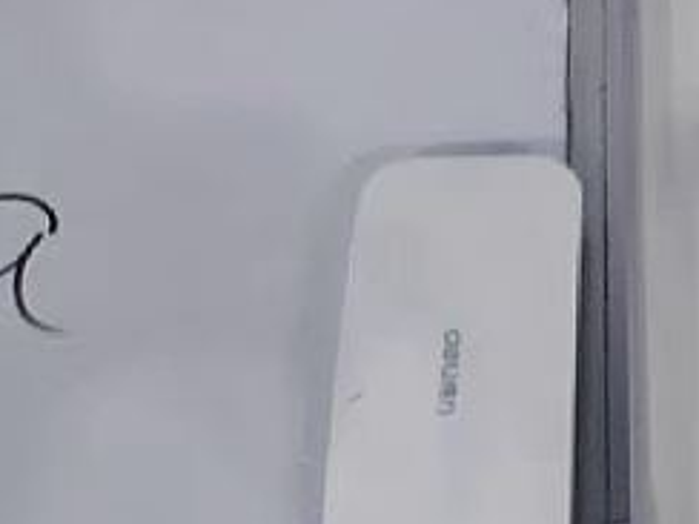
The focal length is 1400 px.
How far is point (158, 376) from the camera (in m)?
0.404
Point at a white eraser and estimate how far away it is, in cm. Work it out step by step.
Pixel: (448, 496)
Edges: (335, 394), (573, 402)
Apparent size = sqrt((573 - 335)**2 + (402 - 394)**2) = 238 px
Real size ~ 6.1 cm
Distance from the camera = focal length * real size / apparent size = 1400 * 6.1 / 238 = 35.9 cm
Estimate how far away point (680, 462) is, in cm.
37.8
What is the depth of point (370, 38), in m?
0.437
